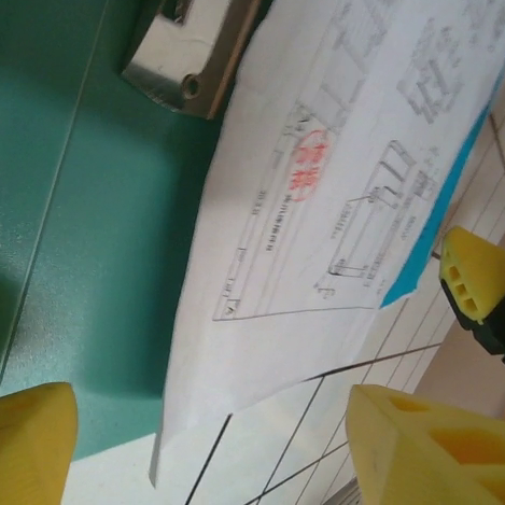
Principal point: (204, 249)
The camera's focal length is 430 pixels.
Q1. Give the vector from the gripper fingertips to the metal clip in cm, in the camera frame with x right, y down, z forward.
A1. (-0.6, -7.8, 0.1)

Q2. Where does the folder lie, in cm, relative to the point between the gripper's closed fingertips? Use camera axes x right, y down, z forward.
A2. (-3.8, -4.3, -0.8)

